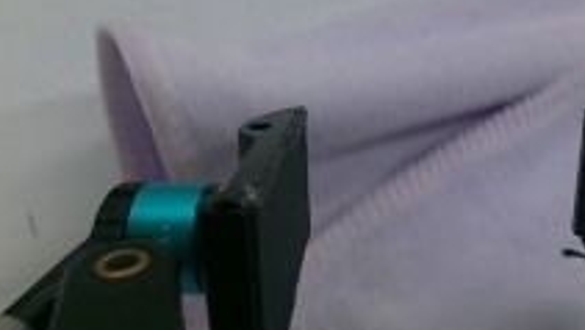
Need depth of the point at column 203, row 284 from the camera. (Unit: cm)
About 8.1 centimetres.
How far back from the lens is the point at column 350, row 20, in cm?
Its depth is about 18.0 centimetres.
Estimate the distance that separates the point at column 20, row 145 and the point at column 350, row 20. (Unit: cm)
They're about 9.4 centimetres apart.
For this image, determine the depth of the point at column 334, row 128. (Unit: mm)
Roughly 162 millimetres from the viewpoint.
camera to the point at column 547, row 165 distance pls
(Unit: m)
About 0.168 metres.
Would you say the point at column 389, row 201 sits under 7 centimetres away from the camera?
Nope
